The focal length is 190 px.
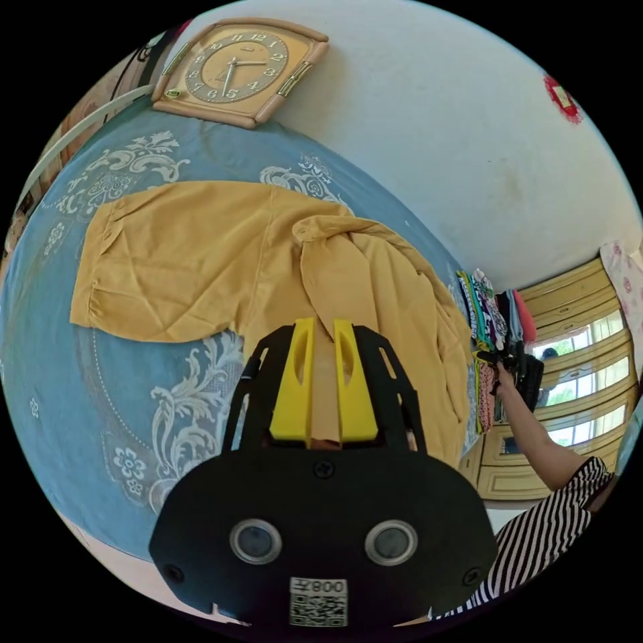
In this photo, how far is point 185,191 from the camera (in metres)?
0.204

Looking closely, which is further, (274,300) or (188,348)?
(274,300)

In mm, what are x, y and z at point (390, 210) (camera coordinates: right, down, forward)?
(248, -428, 585)

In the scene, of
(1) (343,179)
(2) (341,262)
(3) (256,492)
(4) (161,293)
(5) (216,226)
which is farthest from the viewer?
(1) (343,179)

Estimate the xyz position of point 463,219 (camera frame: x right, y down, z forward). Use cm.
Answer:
(71.8, -55.7, 70.9)

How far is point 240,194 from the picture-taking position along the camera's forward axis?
26.0cm

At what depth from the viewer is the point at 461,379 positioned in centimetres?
55.6

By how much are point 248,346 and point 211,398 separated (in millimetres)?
78

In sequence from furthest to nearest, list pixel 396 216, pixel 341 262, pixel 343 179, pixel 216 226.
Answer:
1. pixel 396 216
2. pixel 343 179
3. pixel 341 262
4. pixel 216 226

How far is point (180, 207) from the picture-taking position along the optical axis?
20.0 cm

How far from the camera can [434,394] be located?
0.441 metres

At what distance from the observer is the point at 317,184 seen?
1.302 ft

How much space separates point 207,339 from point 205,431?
0.110 meters

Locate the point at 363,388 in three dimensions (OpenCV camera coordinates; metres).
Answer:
(0.017, 0.026, 0.078)

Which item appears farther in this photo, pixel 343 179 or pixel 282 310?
pixel 343 179

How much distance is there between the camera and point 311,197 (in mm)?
348

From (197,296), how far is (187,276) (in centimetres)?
3.2

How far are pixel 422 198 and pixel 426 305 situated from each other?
0.557 m

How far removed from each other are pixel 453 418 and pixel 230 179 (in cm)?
83.6

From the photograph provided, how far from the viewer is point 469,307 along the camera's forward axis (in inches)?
33.46

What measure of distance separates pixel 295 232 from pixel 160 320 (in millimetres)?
227

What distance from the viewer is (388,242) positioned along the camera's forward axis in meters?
0.389

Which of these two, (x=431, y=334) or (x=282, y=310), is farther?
(x=431, y=334)
